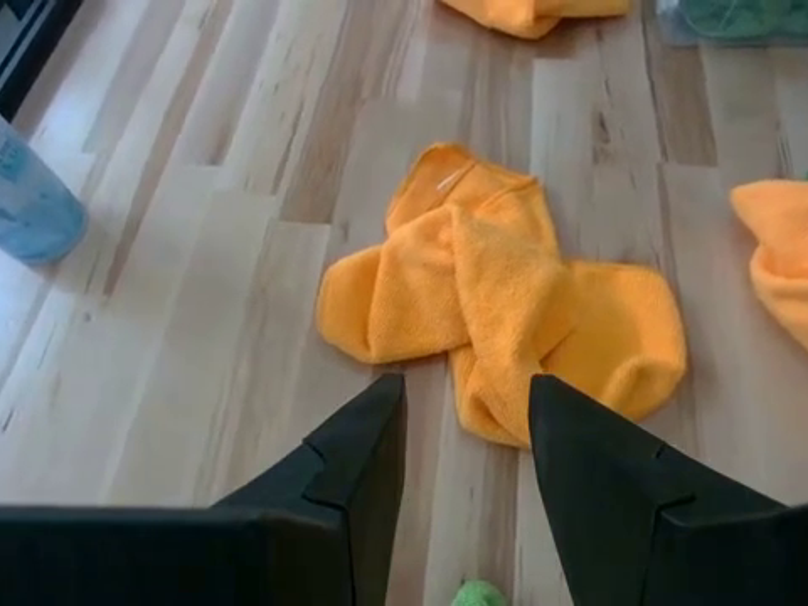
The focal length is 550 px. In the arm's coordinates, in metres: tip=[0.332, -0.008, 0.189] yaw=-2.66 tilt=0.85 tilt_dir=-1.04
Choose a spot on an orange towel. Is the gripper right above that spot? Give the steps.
Orange towel: at (497, 312)
Going straight down, the gripper lands at: (469, 527)
Gap right in the picture: about 0.017 m
Gap up in the picture: about 0.098 m
Picture right, in the arm's axes = (cos(yaw), sin(yaw)) = (cos(-2.66), sin(-2.66)) = (-0.886, -0.463)
Picture up, in the arm's axes = (-sin(yaw), cos(yaw)) = (0.463, -0.886)
Move = gap right * picture right + gap up * picture up = 0.017 * (-0.886, -0.463) + 0.098 * (0.463, -0.886) = (0.030, -0.095) m
New position = tip + move = (0.332, -0.008) + (0.030, -0.095) = (0.362, -0.103) m
Length of the move = sqrt(0.030^2 + (-0.095)^2) = 0.100 m
Lined up (within 0.02 m)? 0.100 >= 0.02, so no
